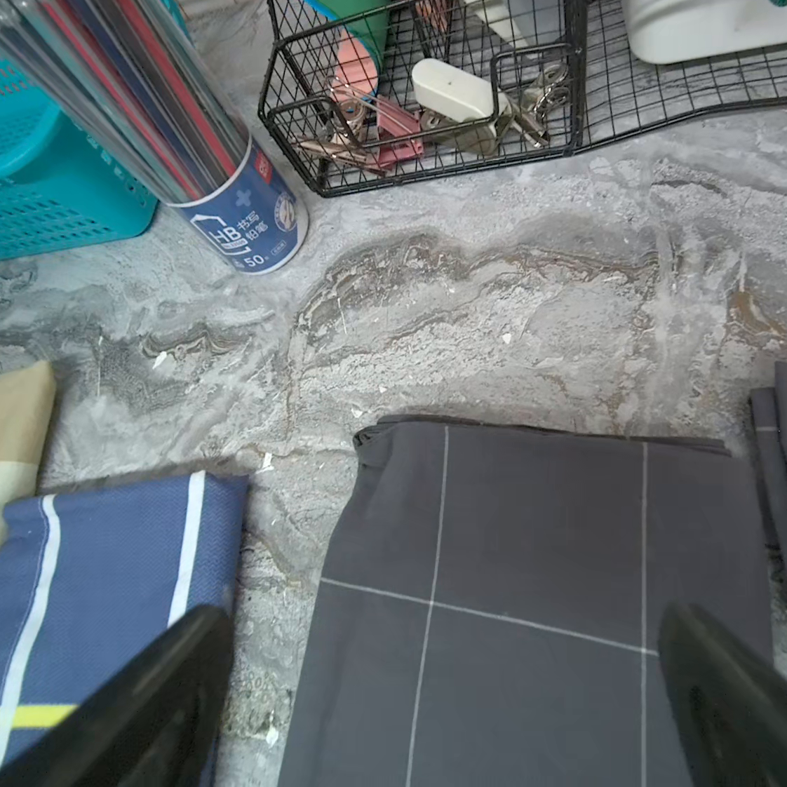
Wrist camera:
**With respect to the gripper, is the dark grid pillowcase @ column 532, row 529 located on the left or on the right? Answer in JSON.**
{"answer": "right"}

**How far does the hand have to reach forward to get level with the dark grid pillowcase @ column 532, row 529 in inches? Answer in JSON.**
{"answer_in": 3.8}

